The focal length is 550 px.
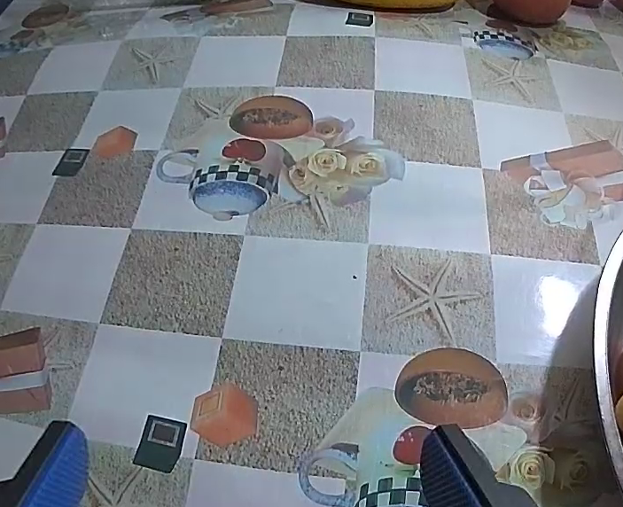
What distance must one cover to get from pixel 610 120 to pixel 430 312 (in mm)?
213

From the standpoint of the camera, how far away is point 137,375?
9.90 inches

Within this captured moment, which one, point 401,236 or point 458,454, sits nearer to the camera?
point 458,454

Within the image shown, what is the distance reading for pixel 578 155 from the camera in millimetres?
323

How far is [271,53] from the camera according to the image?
1.268 feet

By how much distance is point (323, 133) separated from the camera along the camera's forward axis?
0.339 m

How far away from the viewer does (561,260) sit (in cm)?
28.1

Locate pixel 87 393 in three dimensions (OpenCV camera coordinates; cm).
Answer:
(-11.0, 6.9, 24.6)

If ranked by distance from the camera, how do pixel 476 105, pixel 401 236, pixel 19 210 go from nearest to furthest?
pixel 401 236, pixel 19 210, pixel 476 105

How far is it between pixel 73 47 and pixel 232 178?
224 mm

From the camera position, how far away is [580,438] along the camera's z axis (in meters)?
0.225

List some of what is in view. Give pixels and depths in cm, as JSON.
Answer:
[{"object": "bowl", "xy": [608, 297], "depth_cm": 23.0}]

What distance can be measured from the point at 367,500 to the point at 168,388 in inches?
4.19

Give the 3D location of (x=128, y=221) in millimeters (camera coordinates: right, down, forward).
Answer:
(-107, -20, 307)

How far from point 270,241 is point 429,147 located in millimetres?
118

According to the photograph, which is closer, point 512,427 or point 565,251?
point 512,427

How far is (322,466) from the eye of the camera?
0.734ft

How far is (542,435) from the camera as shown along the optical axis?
228mm
